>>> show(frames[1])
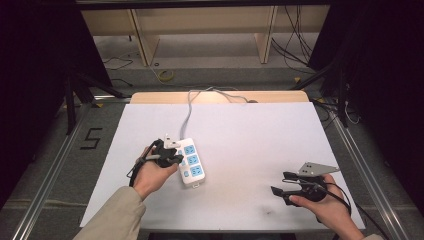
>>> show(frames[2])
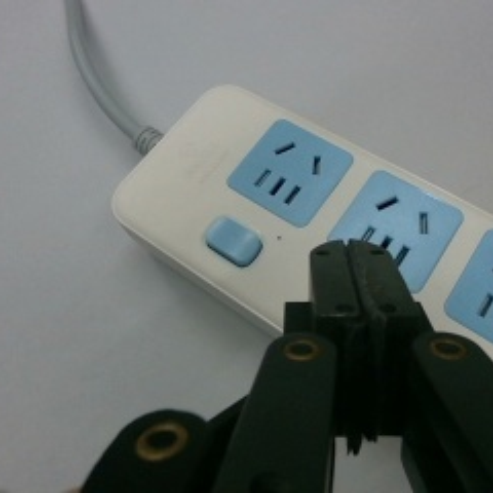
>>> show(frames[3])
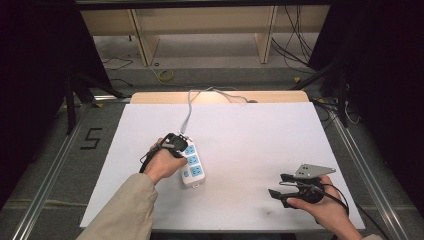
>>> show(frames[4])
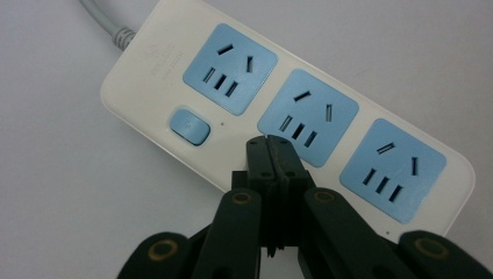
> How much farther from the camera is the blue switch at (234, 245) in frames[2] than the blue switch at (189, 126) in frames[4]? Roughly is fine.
3 centimeters
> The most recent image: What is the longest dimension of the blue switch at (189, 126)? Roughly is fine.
2 centimeters
